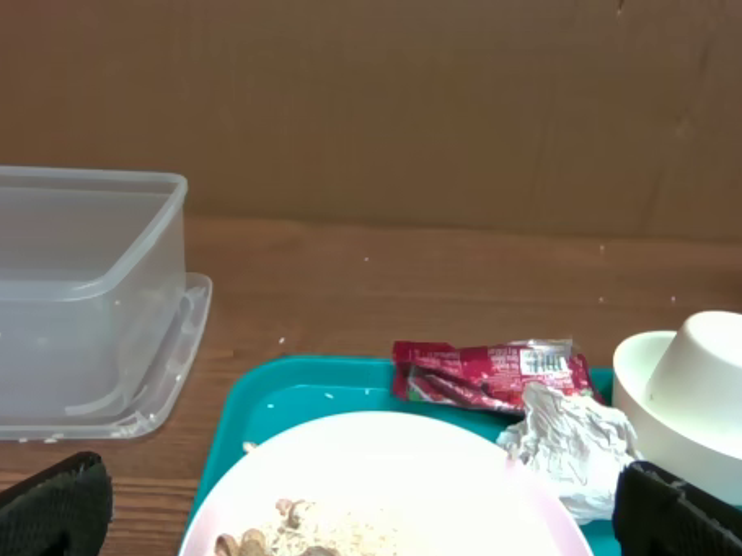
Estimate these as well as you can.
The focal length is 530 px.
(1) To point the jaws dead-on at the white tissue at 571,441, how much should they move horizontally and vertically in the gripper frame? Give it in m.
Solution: 0.110 metres right; 0.121 metres down
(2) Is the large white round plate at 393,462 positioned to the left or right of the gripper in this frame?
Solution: right
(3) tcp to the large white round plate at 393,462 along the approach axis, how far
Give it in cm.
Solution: 15.2 centimetres
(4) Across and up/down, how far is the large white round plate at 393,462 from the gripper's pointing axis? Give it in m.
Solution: 0.016 metres right; 0.140 metres down
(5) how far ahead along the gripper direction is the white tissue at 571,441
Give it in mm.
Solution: 147 millimetres
